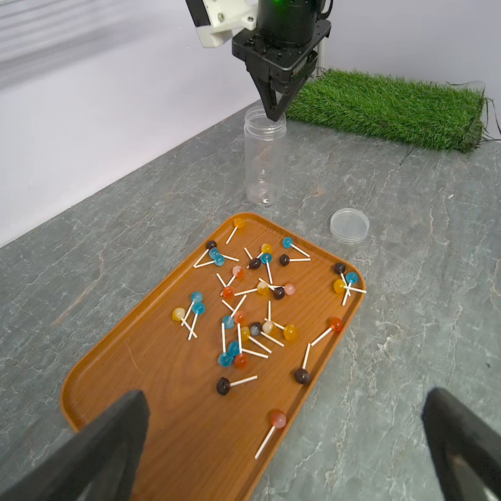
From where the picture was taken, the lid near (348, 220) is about 16.5 in away.
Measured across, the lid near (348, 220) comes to 2.2 in.
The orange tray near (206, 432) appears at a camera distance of 10.6 in.
